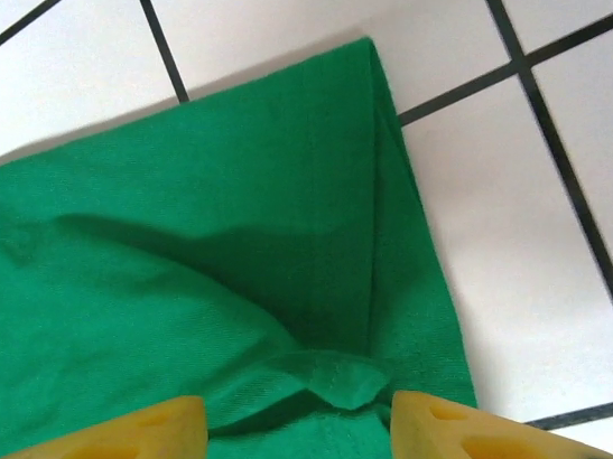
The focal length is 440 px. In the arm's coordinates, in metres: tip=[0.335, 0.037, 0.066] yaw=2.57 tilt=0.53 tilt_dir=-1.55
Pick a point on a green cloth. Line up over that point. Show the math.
Green cloth: at (226, 249)
Where the gripper would land: (342, 359)
Gap right in the picture: about -0.041 m
Gap up in the picture: about 0.034 m
Picture right, in the arm's axes = (cos(yaw), sin(yaw)) = (cos(2.57), sin(2.57)) = (-0.841, 0.541)
Picture up, in the arm's axes = (-sin(yaw), cos(yaw)) = (-0.541, -0.841)
Move = gap right * picture right + gap up * picture up = -0.041 * (-0.841, 0.541) + 0.034 * (-0.541, -0.841) = (0.016, -0.051) m
New position = tip + move = (0.335, 0.037) + (0.016, -0.051) = (0.351, -0.014) m
Distance to move = sqrt(0.016^2 + (-0.051)^2) = 0.053 m
Lined up to begin with (within 0.02 m)? 0.053 >= 0.02, so no
